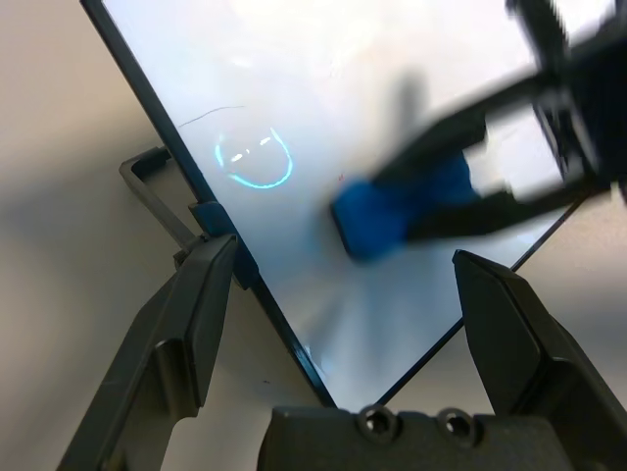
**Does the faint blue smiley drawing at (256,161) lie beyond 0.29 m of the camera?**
no

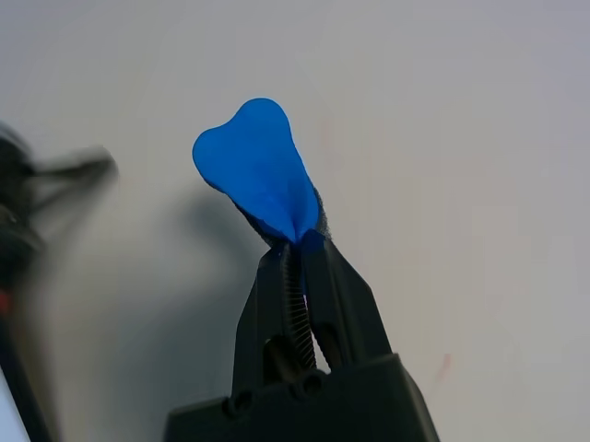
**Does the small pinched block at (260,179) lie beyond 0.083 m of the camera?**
yes

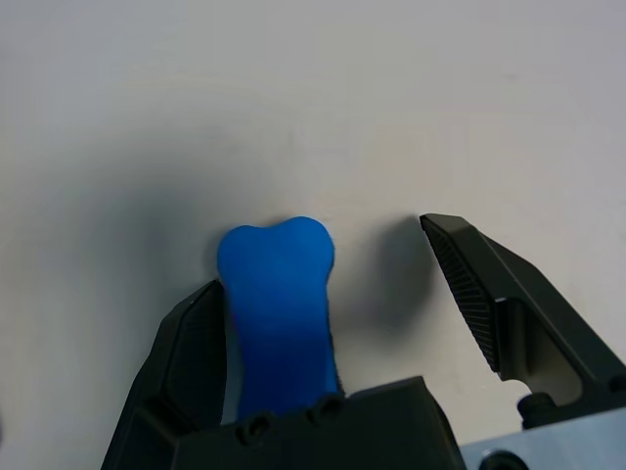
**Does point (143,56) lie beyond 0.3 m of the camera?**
no

